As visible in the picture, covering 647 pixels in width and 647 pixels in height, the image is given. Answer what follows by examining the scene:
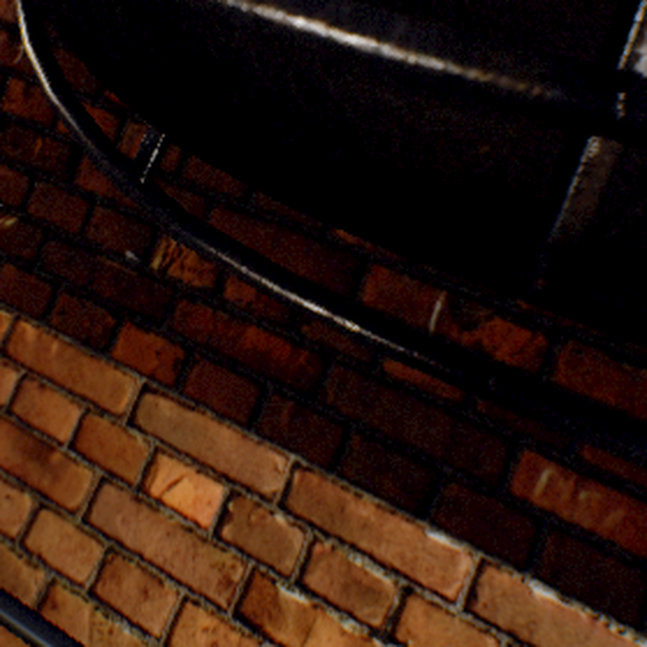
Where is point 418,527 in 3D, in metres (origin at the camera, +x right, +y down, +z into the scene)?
(0.14, 0.31, 1.32)

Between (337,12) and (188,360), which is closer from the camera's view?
(337,12)

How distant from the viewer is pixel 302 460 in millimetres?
1358

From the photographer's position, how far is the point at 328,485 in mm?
1348

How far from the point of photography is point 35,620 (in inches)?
51.9

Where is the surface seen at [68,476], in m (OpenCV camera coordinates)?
(-0.48, 0.28, 1.41)

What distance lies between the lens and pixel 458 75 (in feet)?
1.61

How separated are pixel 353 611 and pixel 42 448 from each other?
24.3 inches

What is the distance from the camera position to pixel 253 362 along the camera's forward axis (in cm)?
138

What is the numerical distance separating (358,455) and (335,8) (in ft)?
3.10

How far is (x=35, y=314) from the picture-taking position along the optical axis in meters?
1.46

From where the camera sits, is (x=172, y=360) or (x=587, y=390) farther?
(x=172, y=360)

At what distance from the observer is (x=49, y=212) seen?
1461mm

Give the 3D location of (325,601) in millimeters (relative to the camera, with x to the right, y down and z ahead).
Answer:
(-13, 431, 1331)

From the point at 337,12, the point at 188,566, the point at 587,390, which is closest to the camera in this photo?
the point at 337,12

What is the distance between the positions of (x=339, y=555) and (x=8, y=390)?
0.69m

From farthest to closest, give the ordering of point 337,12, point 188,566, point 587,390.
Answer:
1. point 188,566
2. point 587,390
3. point 337,12

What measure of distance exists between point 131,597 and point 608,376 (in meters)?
0.86

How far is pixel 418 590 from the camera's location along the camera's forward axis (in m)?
1.31

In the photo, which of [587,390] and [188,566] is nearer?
[587,390]

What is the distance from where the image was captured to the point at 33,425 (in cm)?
144

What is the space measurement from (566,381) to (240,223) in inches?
23.5

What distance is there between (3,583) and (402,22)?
1.28 meters
